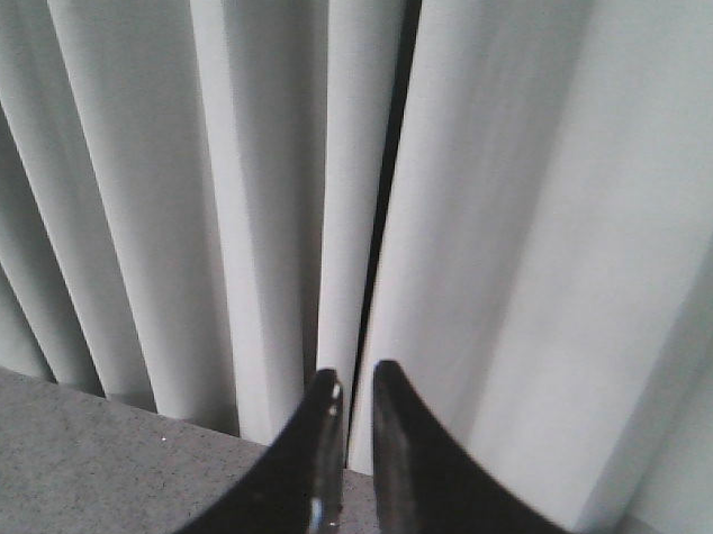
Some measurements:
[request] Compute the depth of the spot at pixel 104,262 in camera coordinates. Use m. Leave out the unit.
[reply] 0.591
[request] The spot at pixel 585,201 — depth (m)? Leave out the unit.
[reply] 0.377
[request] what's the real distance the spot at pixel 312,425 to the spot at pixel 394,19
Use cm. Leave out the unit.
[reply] 30.3
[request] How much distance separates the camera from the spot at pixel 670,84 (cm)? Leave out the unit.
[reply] 31.3
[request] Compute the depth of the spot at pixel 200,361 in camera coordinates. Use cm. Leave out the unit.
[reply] 62.8
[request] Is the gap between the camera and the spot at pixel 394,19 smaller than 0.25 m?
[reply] No.
